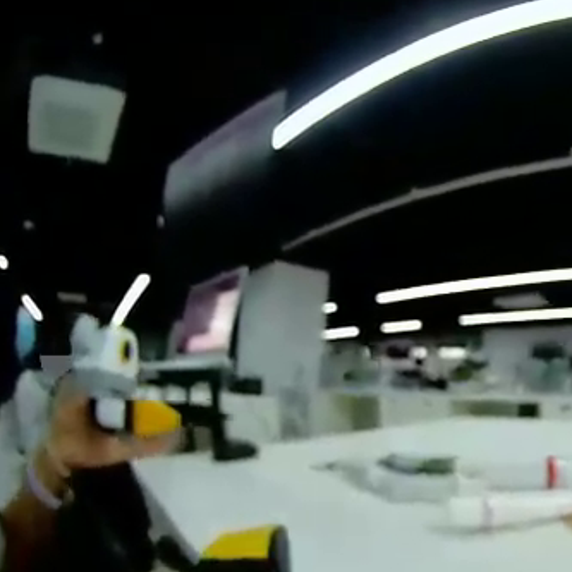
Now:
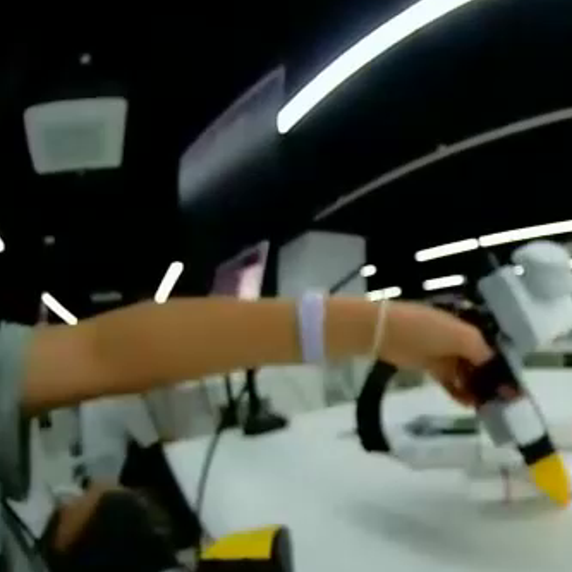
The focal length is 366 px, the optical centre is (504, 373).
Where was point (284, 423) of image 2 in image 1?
[254, 452]
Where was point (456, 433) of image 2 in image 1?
[429, 471]
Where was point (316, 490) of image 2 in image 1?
[293, 514]
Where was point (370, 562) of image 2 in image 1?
out of view
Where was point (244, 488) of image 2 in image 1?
[220, 508]
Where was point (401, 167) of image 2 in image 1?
[373, 207]
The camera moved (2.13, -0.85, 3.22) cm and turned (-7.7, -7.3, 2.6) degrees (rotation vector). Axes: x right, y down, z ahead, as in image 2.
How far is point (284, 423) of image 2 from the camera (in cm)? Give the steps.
Match in image 1: (254, 452)
Lens distortion: too large to triangulate
Depth ≈ 59.5 cm
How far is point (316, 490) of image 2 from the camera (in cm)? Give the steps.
Match in image 1: (293, 514)
Lens distortion: too large to triangulate
Depth ≈ 33.1 cm
